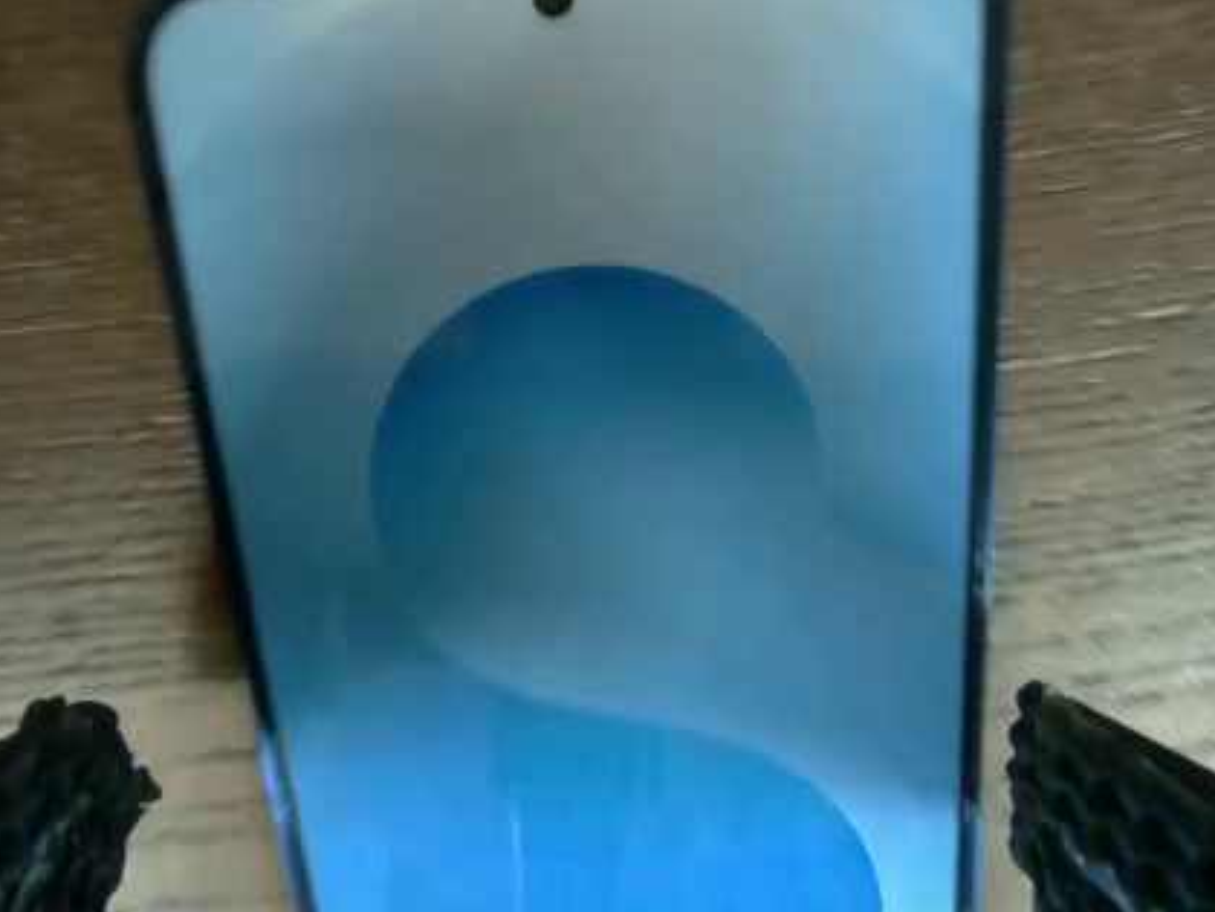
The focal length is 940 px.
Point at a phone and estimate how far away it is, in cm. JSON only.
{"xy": [574, 175], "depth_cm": 8.4}
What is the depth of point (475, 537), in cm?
9.4
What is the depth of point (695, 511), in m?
0.09
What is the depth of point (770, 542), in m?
0.09
